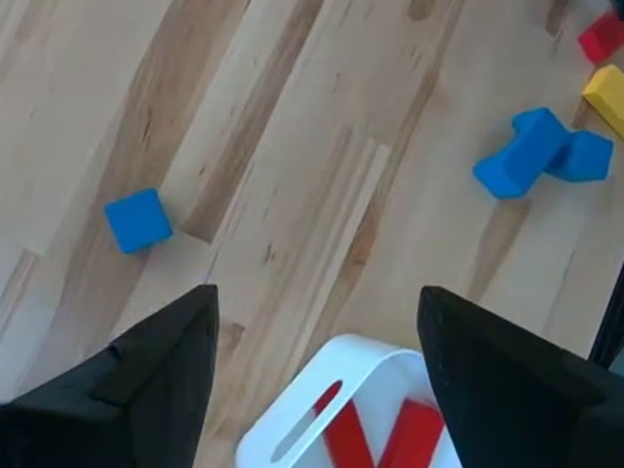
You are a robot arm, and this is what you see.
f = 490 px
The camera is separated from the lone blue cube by 286 millimeters.
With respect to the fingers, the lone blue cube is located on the left.
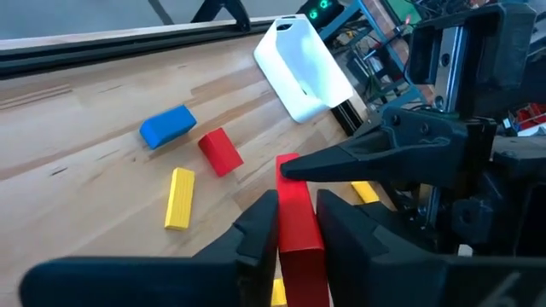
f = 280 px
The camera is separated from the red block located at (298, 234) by 96 millimeters.
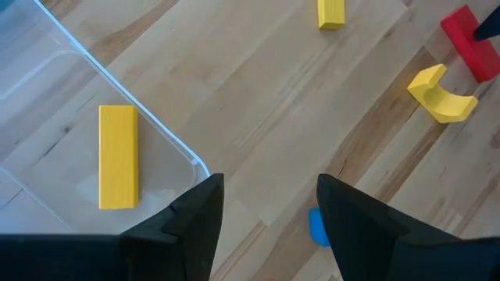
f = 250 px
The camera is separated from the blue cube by 260 millimeters.
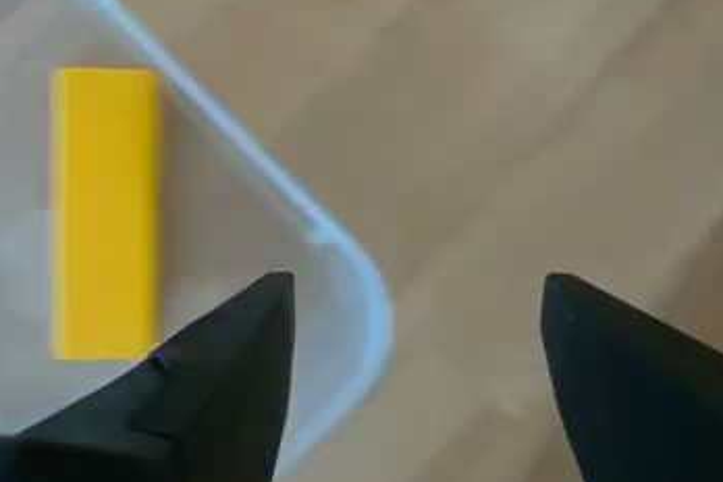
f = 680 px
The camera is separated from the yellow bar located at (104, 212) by 207 millimeters.
